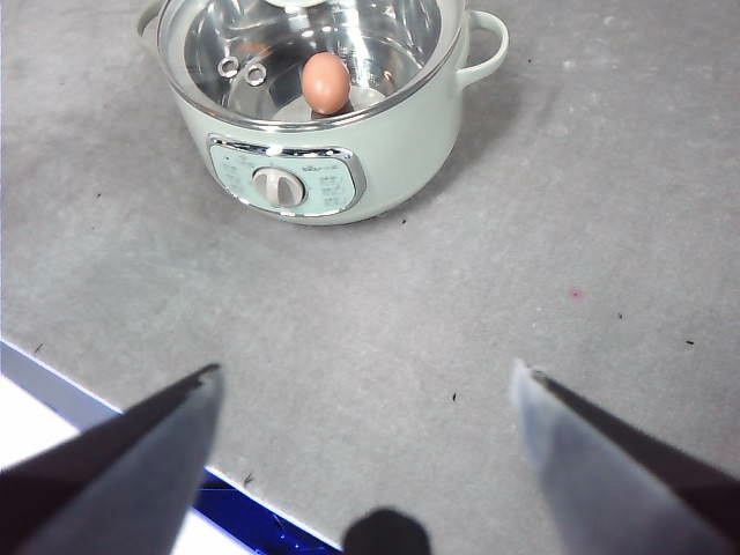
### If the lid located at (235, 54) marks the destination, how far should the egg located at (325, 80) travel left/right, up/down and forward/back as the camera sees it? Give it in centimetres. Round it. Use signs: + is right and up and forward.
(-8, 3, 2)

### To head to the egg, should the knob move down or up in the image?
up

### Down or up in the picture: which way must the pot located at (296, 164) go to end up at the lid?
up

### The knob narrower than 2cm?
no

